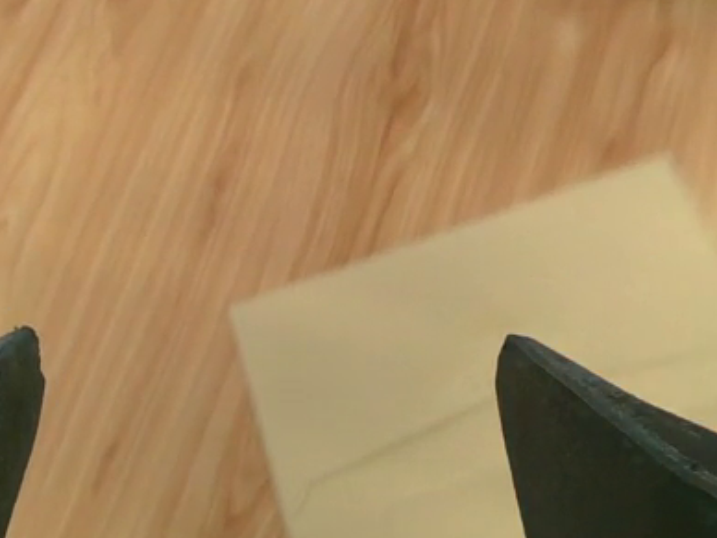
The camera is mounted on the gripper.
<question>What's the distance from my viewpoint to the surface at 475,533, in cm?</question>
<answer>34.4 centimetres</answer>
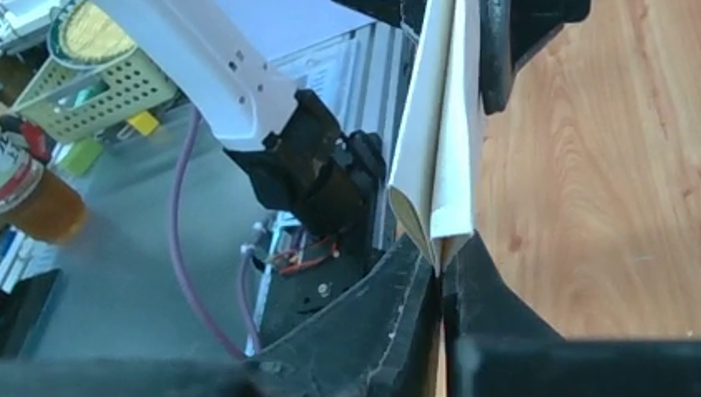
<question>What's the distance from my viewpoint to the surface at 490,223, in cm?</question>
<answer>60.1 centimetres</answer>
